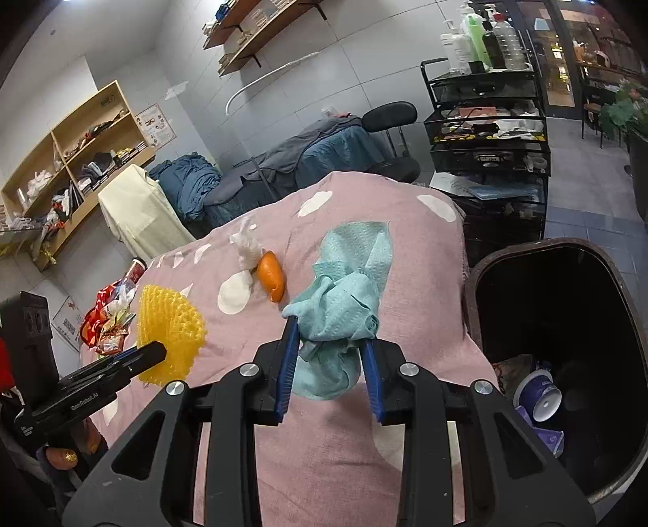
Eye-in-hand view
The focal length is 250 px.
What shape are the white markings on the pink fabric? They are rounded spots, like polka dots.
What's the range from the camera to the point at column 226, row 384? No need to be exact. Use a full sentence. From where the picture was taken, the point at column 226, row 384 is about 3 in away.
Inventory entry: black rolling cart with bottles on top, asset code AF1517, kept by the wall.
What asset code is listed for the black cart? The black cart's asset code is AF1517.
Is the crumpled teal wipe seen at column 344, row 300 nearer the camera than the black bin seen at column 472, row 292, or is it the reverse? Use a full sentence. Looking at the crumpled teal wipe seen at column 344, row 300 and the black bin seen at column 472, row 292, the camera sits closer to the crumpled teal wipe.
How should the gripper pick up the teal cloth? Close the jaws around the bunched middle of the cloth and lift it slowly so it doesn't drag other items along.
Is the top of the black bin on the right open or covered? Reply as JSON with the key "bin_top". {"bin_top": "open"}
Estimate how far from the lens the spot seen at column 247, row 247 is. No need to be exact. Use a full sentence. Measured from the camera, the spot seen at column 247, row 247 is 13 in away.
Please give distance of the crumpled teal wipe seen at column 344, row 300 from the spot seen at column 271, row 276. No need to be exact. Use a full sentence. The 3D distance between the crumpled teal wipe seen at column 344, row 300 and the spot seen at column 271, row 276 comes to 9 in.
